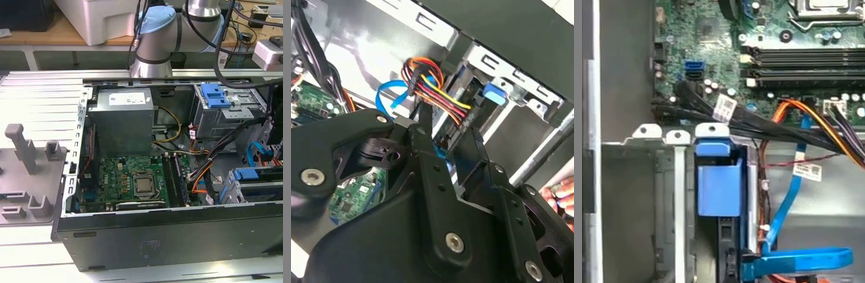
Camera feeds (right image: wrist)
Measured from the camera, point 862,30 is 12.4 in away.
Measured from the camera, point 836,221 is 12.9 in away.
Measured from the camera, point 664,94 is 13.1 in away.
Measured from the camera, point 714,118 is 10.3 in away.
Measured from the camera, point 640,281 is 11.3 in away.
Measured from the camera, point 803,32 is 12.6 in away.
